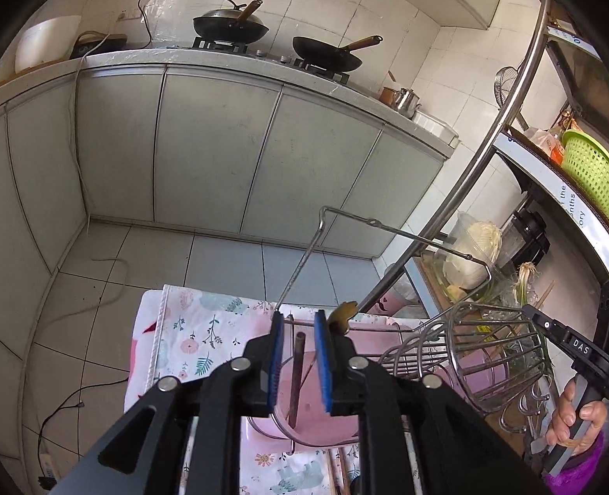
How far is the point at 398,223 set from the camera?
1.177 m

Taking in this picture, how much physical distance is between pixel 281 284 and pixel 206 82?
852mm

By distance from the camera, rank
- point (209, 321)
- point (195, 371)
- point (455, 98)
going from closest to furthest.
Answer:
point (195, 371) → point (209, 321) → point (455, 98)

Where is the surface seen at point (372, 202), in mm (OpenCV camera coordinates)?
(308, -208, 1055)

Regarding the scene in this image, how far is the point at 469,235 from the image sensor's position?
46.7cm

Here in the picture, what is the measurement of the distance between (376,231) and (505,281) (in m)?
0.789

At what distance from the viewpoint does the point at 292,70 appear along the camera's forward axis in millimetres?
607

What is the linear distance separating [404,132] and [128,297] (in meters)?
1.232

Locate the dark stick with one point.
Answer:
[295,378]

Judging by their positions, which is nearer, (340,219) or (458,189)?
(458,189)

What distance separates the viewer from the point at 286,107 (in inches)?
27.79

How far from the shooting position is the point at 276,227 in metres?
1.085

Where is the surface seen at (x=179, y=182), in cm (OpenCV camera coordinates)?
(-48.4, -25.6, 81.9)

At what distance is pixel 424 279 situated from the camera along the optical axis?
0.529 meters

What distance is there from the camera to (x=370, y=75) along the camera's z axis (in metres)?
1.081

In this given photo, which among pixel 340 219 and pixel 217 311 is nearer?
pixel 217 311

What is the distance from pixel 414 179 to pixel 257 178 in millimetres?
689

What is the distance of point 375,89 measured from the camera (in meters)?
1.139
